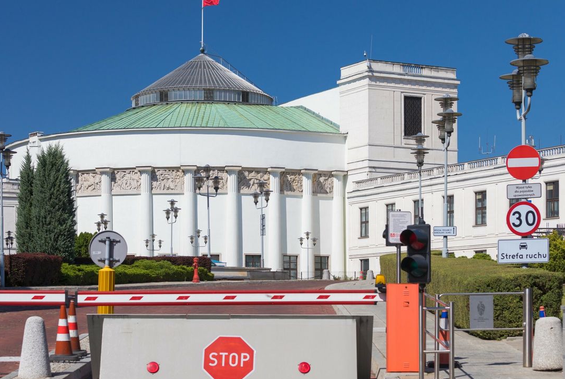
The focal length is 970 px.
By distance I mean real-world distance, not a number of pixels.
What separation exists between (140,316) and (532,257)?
25.2ft

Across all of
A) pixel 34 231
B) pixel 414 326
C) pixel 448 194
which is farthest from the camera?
pixel 448 194

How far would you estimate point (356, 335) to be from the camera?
43.2ft

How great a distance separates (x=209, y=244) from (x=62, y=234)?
47.9 ft

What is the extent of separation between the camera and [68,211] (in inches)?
2327

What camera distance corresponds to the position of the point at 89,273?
175 feet

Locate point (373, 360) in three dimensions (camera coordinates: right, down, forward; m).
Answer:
(1.50, 2.81, 15.93)

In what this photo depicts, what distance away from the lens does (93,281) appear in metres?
53.9

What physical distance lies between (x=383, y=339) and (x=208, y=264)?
46906mm

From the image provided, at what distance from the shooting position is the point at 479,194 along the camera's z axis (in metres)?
68.1

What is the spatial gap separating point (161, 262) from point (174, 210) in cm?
1578

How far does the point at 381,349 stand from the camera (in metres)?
17.4

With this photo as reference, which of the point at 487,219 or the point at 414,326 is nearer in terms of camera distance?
the point at 414,326

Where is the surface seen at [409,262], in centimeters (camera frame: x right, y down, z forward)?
(175, 100, 1336)

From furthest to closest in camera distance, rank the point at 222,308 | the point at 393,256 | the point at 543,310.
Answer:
1. the point at 393,256
2. the point at 222,308
3. the point at 543,310

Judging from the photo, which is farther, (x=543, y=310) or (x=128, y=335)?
(x=543, y=310)

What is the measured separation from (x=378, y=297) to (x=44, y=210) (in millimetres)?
47221

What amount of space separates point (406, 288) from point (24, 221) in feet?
159

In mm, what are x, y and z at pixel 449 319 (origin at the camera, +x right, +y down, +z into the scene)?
(2176, 1690, 12595)

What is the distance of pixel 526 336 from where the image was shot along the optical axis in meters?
14.7

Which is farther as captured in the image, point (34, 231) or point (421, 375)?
point (34, 231)

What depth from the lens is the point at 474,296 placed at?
16.3 m

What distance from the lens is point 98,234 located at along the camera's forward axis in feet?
59.8
